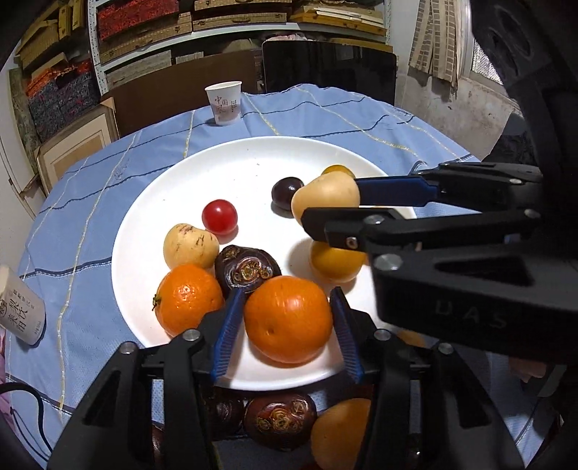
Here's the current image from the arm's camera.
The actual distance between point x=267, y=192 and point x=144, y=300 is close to 0.155 meters.
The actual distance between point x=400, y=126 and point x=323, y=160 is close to 0.268 meters.
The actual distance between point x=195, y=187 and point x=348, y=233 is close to 0.194 meters.
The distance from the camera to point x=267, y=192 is 0.225 meters.
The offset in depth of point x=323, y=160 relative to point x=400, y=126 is -0.128 meters.
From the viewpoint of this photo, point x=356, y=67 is 1.060 meters away.
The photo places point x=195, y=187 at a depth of 0.226 meters.
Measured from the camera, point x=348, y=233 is 0.087 meters away.
